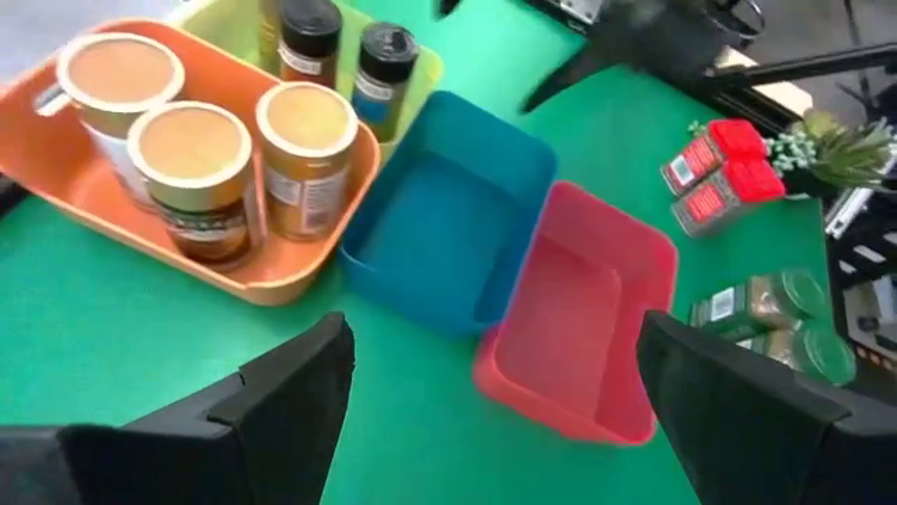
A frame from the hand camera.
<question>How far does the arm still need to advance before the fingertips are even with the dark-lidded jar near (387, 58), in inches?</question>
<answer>10 in</answer>
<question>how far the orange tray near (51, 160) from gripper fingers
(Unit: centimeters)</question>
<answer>34 cm</answer>
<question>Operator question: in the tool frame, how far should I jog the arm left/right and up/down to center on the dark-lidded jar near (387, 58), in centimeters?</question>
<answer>left by 6 cm; up by 8 cm</answer>
